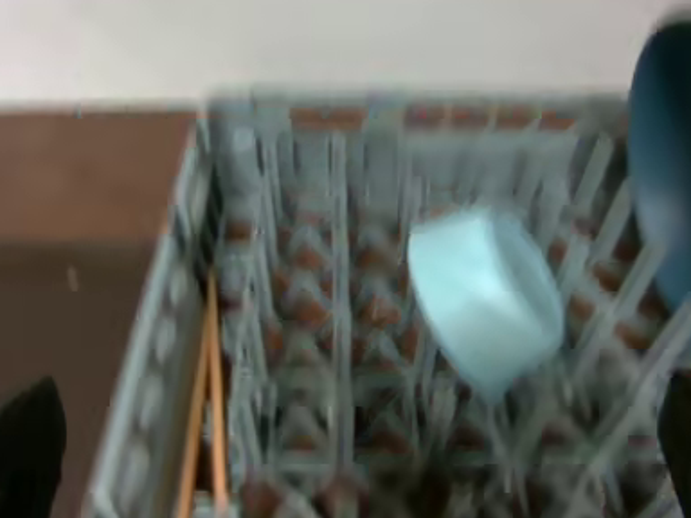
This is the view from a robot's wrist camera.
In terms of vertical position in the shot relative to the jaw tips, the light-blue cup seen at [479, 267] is further up.
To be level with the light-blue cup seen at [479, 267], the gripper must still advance 216 millimetres.
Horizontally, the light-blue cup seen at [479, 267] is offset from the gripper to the right.
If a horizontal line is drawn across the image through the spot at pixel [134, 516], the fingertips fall above it.
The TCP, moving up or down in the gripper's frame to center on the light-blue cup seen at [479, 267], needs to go 96 millimetres down.
